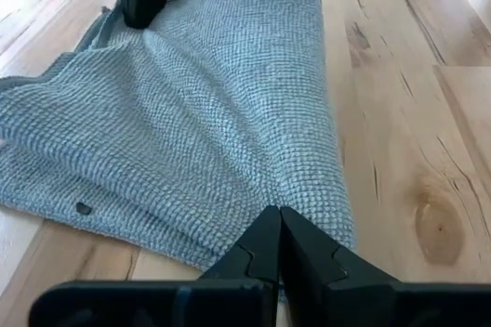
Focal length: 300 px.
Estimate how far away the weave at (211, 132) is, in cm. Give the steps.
Real span ≈ 14.0 cm
Edges: (1, 143), (334, 126)
Apparent span = √((334 − 1)² + (143 − 126)²) = 333 px
Distance = focal length × real span ÷ apparent span = 300 × 14.0 ÷ 333 = 12.6 cm
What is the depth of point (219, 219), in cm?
10.4
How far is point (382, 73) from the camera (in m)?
0.152
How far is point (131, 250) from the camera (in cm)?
10.5
